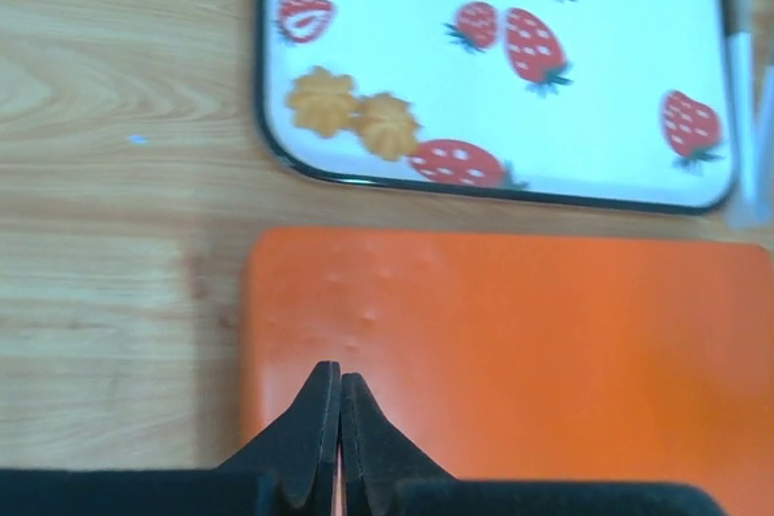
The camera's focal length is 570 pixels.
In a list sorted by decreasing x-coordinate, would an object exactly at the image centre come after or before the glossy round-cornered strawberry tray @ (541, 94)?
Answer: after
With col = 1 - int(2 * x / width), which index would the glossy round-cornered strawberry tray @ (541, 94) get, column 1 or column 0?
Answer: column 0
